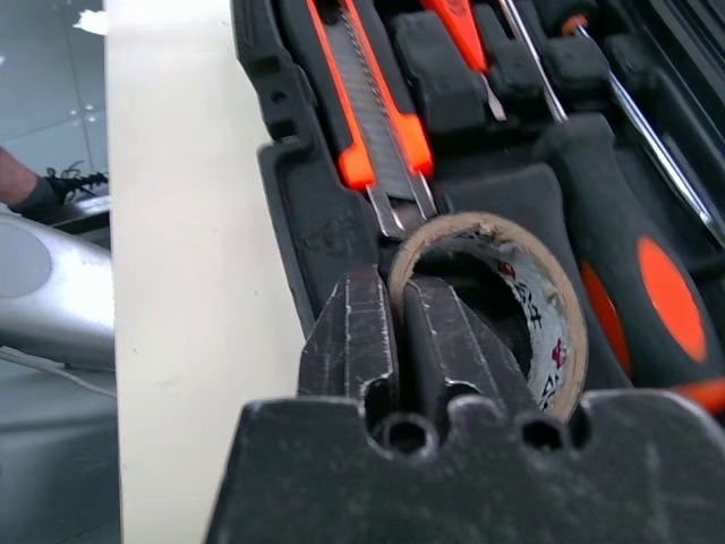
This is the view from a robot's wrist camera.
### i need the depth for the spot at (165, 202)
Somewhere near 6.4 in.

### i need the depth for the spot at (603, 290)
Somewhere near 4.8 in.

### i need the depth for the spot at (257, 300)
Somewhere near 5.7 in.

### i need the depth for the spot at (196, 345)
Somewhere near 5.5 in.

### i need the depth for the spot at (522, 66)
Somewhere near 5.9 in.

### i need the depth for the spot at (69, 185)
Somewhere near 37.6 in.

